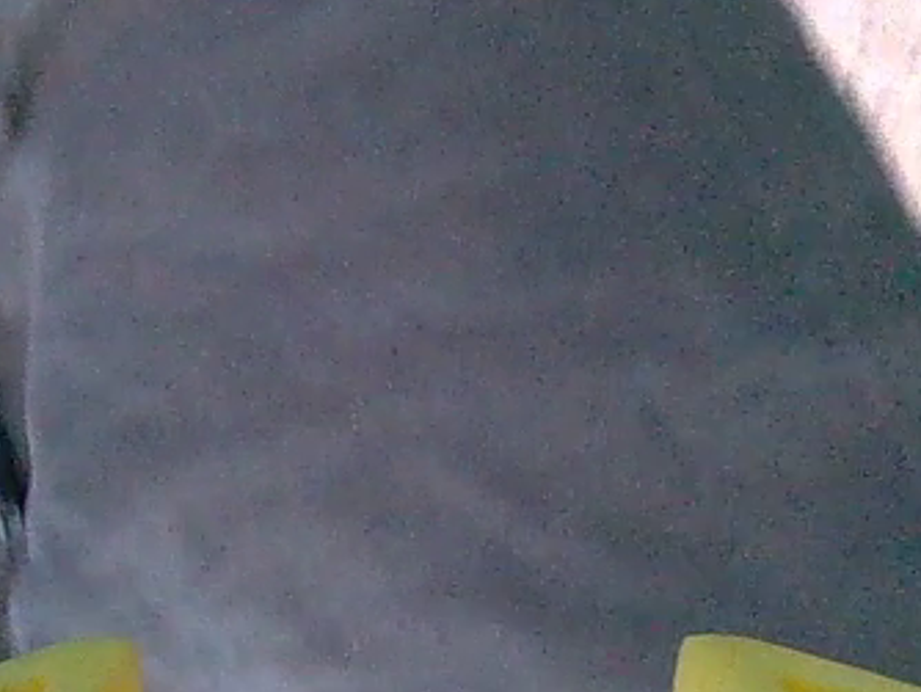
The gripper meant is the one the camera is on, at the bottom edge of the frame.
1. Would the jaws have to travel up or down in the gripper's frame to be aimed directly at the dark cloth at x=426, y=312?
down
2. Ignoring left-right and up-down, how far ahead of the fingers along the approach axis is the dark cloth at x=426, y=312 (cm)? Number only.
21.8
